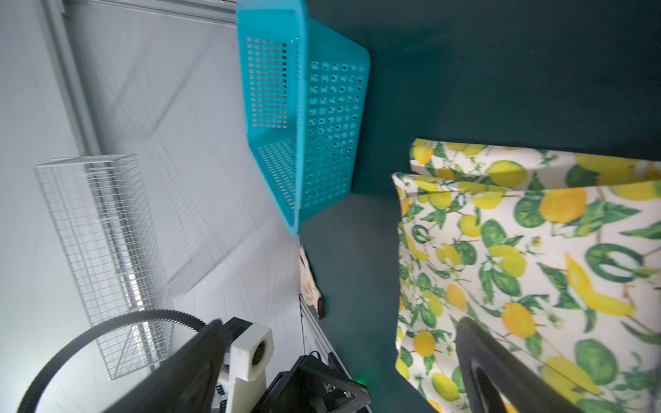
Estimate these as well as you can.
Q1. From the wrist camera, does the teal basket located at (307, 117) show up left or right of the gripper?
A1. Left, as far as I can tell.

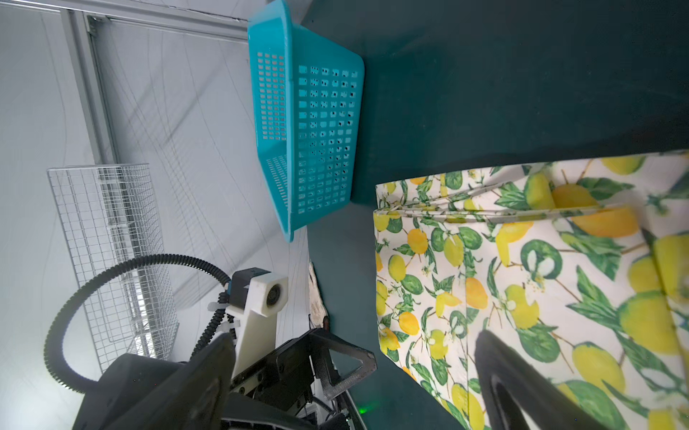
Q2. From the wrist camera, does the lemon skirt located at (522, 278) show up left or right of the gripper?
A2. Right, as far as I can tell.

